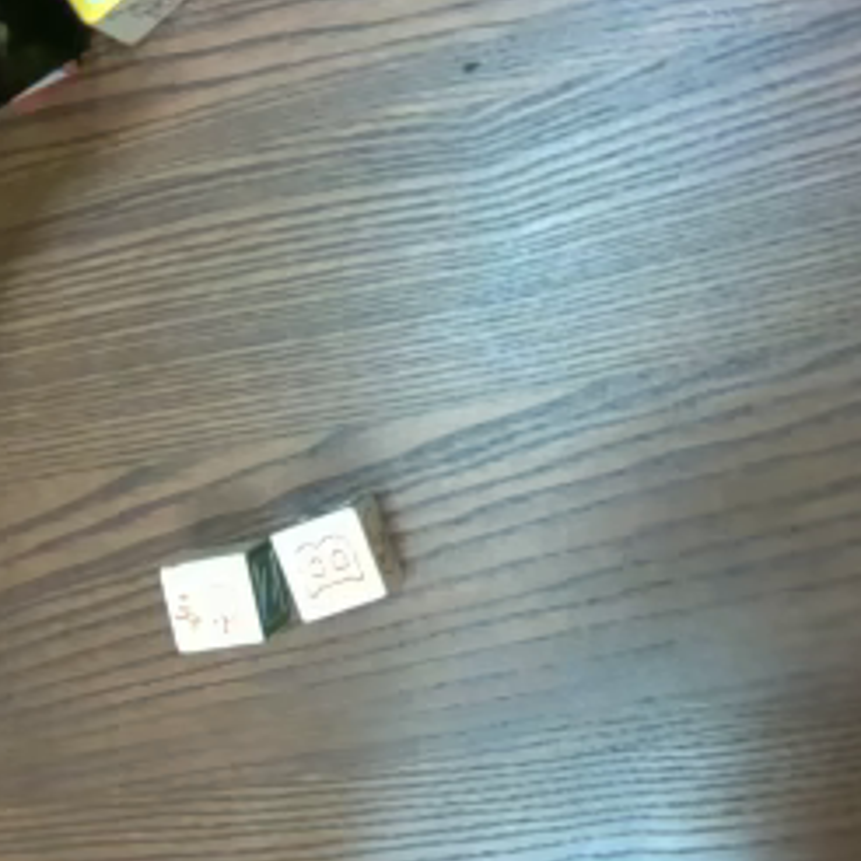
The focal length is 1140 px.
true width of the block at [337, 565] (mm) = 33
camera depth of the block at [337, 565] (mm) = 357
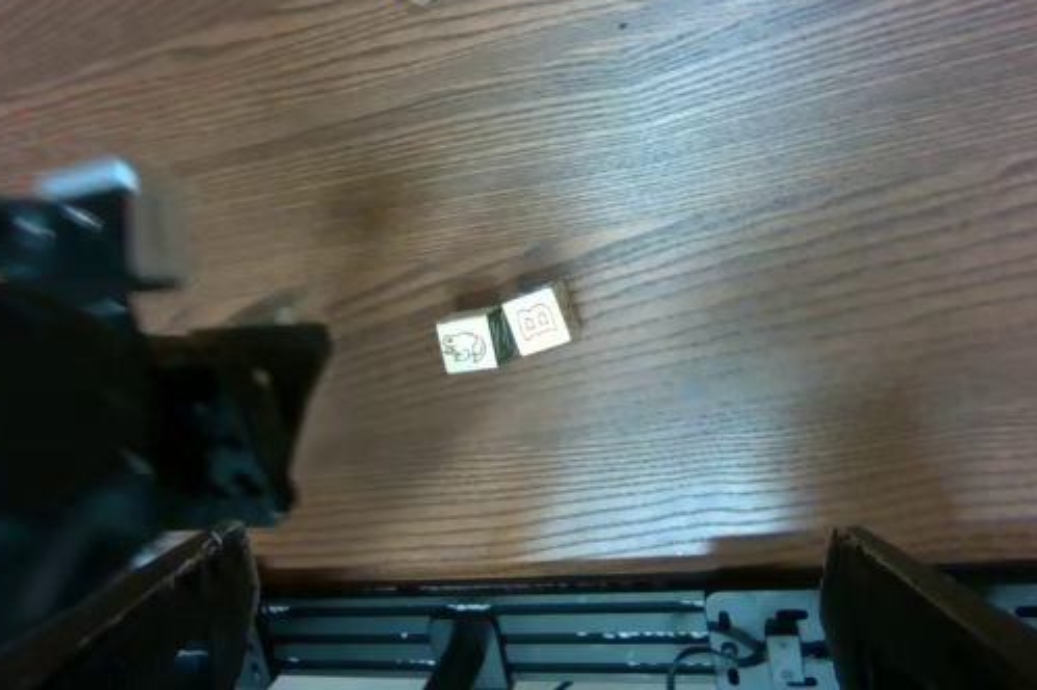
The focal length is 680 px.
camera depth of the block at [537, 312] (mm) = 356
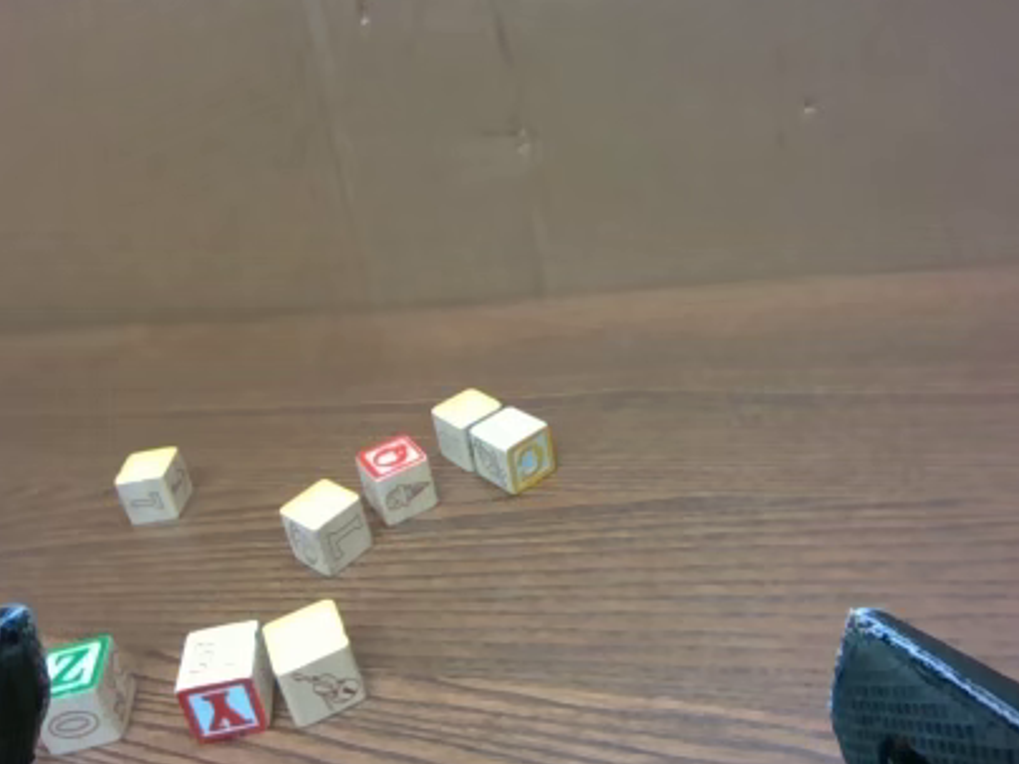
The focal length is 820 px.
camera depth of the picture cube at [92, 679] (mm) = 323
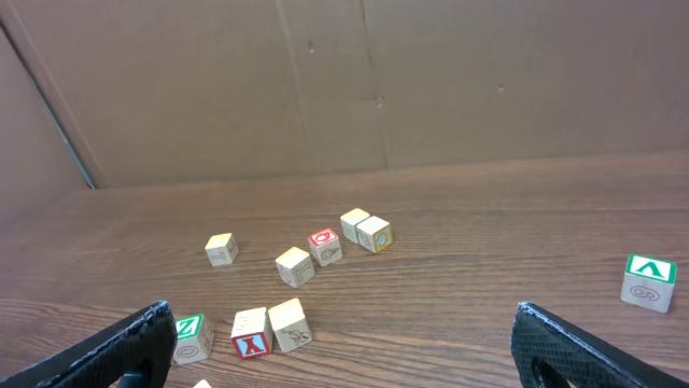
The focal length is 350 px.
camera depth of the picture cube at [295, 265] (mm) = 387
